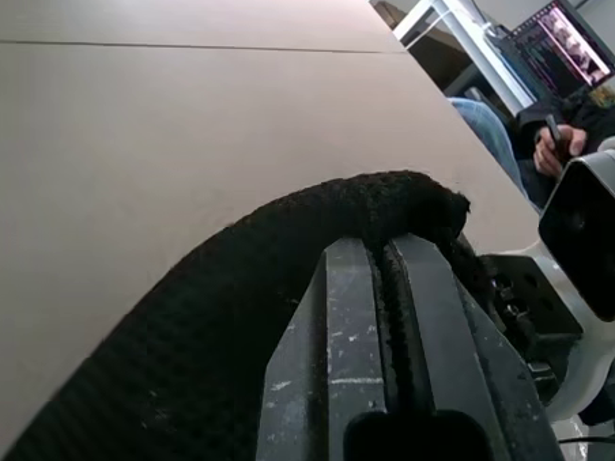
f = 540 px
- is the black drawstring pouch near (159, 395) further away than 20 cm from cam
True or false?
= false
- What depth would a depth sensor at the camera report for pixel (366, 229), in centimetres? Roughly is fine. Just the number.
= 10
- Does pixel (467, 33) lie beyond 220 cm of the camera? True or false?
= false
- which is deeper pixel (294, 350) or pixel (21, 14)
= pixel (21, 14)
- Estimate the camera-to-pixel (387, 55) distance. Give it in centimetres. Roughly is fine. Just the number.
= 61
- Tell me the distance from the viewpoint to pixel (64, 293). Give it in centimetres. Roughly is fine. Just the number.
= 19
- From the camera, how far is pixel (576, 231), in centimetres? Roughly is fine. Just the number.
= 17
